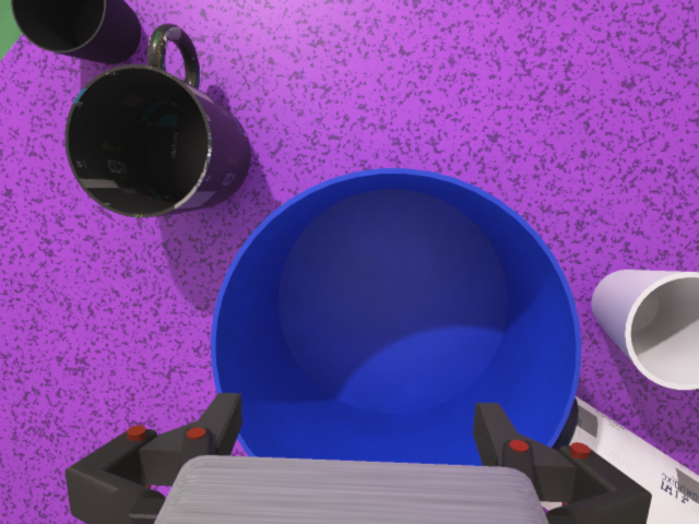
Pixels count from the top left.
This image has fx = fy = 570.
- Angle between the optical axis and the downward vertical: 8 degrees
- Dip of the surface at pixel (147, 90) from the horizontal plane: 89 degrees
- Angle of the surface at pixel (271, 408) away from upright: 3 degrees
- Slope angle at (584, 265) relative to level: 0 degrees
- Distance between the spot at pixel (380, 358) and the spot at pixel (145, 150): 22.8 cm
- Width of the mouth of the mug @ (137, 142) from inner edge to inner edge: 8.0 cm
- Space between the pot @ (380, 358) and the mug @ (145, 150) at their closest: 4.5 cm
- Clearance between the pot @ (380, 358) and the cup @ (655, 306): 4.3 cm
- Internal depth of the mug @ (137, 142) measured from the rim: 9.9 cm
